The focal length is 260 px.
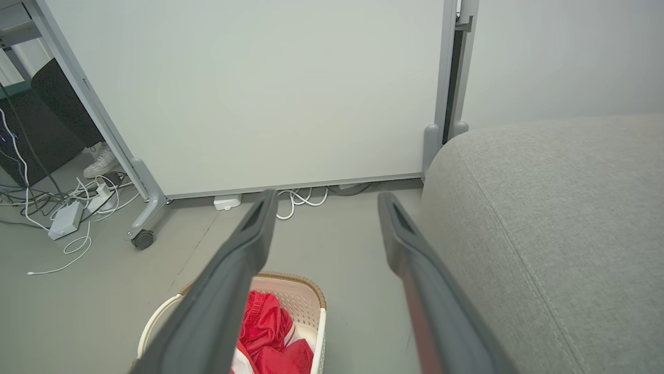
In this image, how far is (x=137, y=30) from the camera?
61.2cm

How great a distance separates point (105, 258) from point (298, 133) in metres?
0.770

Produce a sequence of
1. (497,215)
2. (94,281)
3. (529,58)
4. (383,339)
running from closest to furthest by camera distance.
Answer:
(497,215), (383,339), (529,58), (94,281)

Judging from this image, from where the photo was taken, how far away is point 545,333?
0.194 metres

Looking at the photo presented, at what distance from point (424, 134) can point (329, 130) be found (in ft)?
0.912

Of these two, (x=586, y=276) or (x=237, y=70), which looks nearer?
(x=586, y=276)

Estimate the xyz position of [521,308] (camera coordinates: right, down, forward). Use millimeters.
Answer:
(171, 110, 218)

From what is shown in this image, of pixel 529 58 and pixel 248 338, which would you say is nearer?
pixel 248 338

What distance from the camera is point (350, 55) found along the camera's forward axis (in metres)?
0.627

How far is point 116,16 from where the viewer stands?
23.44 inches

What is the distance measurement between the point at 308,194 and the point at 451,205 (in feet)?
2.036

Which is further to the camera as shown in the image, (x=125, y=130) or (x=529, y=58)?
(x=125, y=130)

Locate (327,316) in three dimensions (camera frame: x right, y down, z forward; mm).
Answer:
(-5, 292, 562)

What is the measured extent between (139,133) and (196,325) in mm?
942

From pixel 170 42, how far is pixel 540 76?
94.6cm

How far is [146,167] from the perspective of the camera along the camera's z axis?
85.9 centimetres

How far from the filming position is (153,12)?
1.932 feet

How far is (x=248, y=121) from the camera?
2.439 ft

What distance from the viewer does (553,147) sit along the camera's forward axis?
0.339 meters

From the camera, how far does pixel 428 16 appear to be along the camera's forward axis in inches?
22.41

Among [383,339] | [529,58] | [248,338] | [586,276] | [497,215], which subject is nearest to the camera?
[586,276]

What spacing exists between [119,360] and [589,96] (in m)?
1.332

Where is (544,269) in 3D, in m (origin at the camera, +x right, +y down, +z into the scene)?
(0.195, 0.076, 0.221)
